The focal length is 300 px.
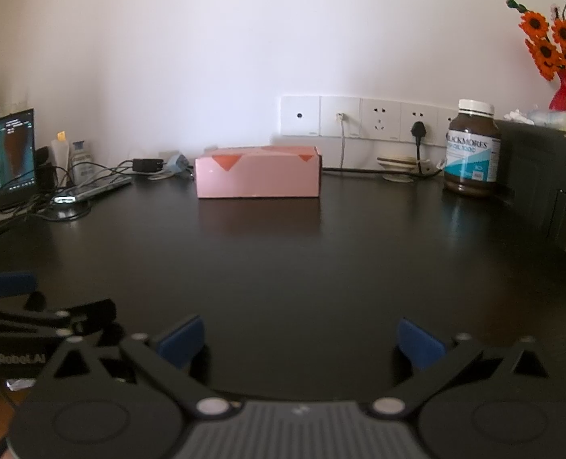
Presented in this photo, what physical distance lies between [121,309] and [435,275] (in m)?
0.23

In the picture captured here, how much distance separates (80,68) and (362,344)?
974mm

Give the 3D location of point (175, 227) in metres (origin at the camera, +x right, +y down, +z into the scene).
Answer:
(-0.119, -0.003, 0.314)

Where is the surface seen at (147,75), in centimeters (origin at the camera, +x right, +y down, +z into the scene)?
(-34.7, -39.4, 62.5)

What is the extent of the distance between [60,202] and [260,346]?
0.52 metres

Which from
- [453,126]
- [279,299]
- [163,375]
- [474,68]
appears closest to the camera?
[163,375]

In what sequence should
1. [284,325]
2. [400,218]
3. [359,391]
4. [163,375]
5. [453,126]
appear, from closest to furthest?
[163,375]
[359,391]
[284,325]
[400,218]
[453,126]

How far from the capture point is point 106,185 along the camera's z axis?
48.7 centimetres

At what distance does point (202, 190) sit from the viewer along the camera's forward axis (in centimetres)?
40.9

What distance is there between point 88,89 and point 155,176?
41.4cm

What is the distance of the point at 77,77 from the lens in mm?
642

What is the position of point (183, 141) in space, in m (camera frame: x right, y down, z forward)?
(-0.241, -0.213, 0.671)

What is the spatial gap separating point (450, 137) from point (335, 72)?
0.28 metres

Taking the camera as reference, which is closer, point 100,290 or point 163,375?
point 163,375

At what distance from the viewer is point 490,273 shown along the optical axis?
208 millimetres

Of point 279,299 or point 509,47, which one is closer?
point 279,299

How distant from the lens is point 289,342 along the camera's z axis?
0.498ft

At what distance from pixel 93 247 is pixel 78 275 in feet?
0.20

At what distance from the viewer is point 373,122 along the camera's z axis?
23.11 inches

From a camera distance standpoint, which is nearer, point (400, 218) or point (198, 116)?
point (400, 218)

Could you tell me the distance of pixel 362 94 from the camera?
1.885ft

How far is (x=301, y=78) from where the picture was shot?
1.916 ft

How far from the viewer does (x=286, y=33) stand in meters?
0.55
